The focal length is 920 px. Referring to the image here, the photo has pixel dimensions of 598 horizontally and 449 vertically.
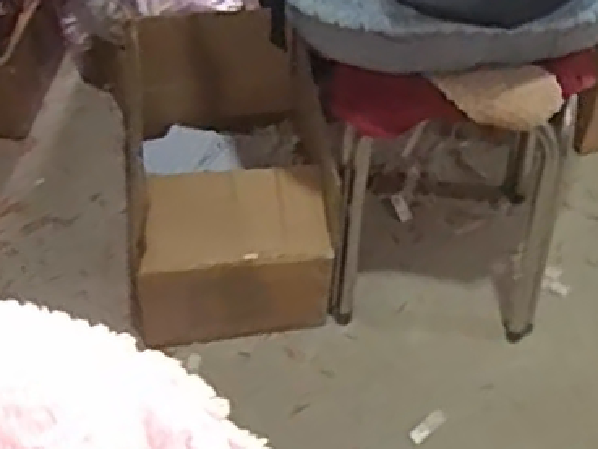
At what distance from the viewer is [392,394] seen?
1.310 meters

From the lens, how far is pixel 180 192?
49.34 inches

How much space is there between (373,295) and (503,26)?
57.0cm

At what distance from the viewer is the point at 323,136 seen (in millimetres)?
1452

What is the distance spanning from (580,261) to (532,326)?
16.0 cm

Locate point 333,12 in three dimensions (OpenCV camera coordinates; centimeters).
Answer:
(3.6, -22.3, 95.9)

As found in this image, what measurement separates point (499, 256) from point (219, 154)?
1.551 ft

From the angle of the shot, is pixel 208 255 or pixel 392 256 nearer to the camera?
pixel 208 255

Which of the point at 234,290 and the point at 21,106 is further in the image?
the point at 21,106

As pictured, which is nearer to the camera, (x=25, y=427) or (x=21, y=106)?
(x=25, y=427)

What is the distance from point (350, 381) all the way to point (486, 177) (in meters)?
0.444

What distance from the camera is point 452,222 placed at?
149.6 cm

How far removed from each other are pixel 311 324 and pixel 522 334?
1.018 ft

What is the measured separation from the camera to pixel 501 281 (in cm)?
141.6

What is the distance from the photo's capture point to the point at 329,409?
4.263ft

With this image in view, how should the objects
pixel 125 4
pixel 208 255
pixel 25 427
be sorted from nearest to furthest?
pixel 25 427
pixel 208 255
pixel 125 4

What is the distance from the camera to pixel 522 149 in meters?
1.568

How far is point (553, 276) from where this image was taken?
4.736ft

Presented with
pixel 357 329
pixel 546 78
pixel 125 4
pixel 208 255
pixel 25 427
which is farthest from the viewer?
pixel 125 4

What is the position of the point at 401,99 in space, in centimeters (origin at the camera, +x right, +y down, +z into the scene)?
(11.8, -14.5, 106.3)

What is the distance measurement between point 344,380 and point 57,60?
0.825 m

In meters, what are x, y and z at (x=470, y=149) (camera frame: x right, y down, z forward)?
(0.293, -0.127, 1.571)

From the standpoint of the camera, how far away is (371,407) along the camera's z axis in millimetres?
1302
